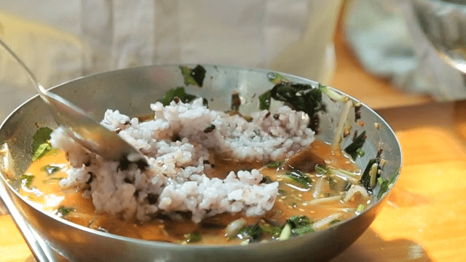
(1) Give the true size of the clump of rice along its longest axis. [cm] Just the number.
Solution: 12.5
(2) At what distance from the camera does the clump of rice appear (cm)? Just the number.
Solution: 38.8
